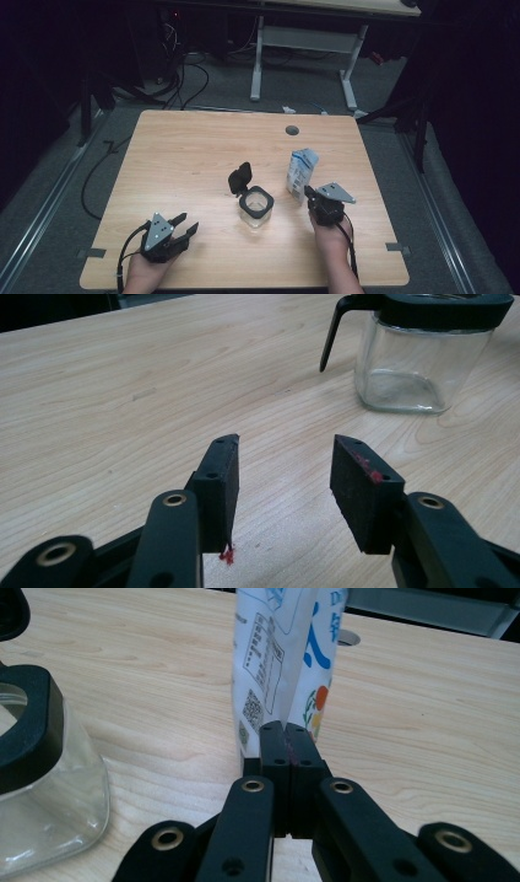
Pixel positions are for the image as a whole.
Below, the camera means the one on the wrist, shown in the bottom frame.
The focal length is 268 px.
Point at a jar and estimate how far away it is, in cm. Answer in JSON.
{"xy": [43, 790], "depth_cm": 17.8}
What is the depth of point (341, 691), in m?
0.267
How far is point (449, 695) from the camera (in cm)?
27.0
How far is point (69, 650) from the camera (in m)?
0.303
